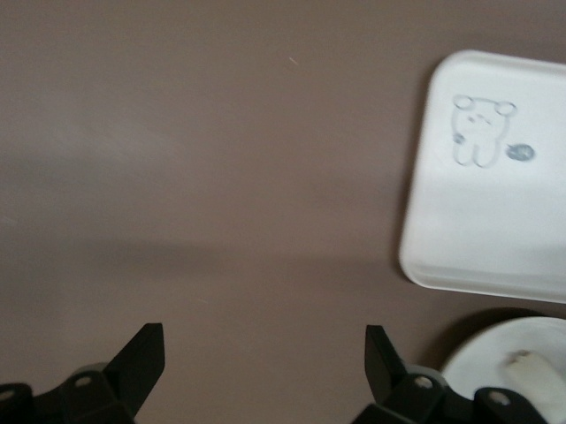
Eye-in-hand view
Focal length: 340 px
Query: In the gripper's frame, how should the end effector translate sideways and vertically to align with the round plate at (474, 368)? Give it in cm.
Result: 20.5 to the right, 11.2 down
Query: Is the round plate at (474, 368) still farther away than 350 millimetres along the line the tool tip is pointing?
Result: no
